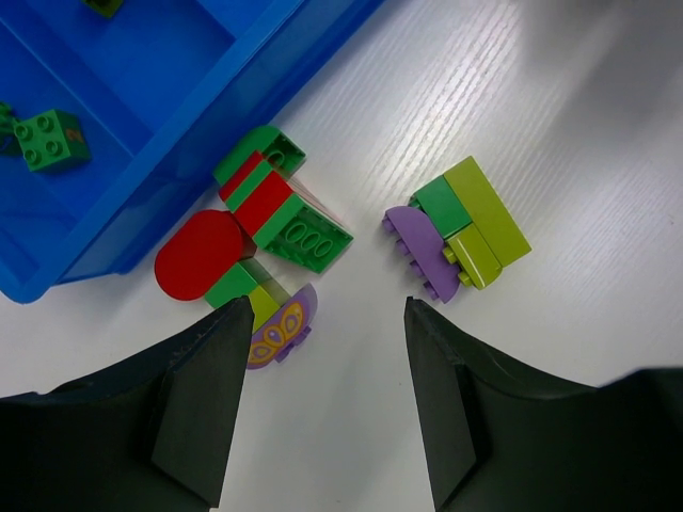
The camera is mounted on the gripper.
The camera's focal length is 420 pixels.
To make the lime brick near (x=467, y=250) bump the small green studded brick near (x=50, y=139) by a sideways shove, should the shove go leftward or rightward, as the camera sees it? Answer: leftward
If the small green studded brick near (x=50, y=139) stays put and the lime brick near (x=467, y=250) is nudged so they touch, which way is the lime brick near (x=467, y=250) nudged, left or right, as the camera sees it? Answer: left
